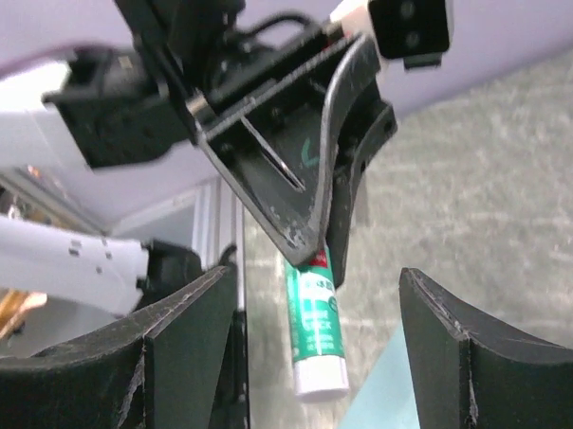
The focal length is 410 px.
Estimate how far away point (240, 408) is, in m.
0.461
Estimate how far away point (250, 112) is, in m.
0.192
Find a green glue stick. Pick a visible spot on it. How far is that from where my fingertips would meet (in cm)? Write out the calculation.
Where the fingertips would meet: at (317, 277), depth ≈ 14.9 cm
Green glue stick: at (316, 340), depth ≈ 14.3 cm
Forward = object depth - fingertip depth = 14.3 - 14.9 = -0.6 cm
Right of the fingertips ≈ 0.0 cm
Down from the fingertips ≈ 2.1 cm
Straight-line distance = sqrt(forward^2 + right^2 + down^2) = sqrt((-0.6)^2 + 0.0^2 + 2.1^2) = 2.2 cm
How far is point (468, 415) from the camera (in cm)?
7.6
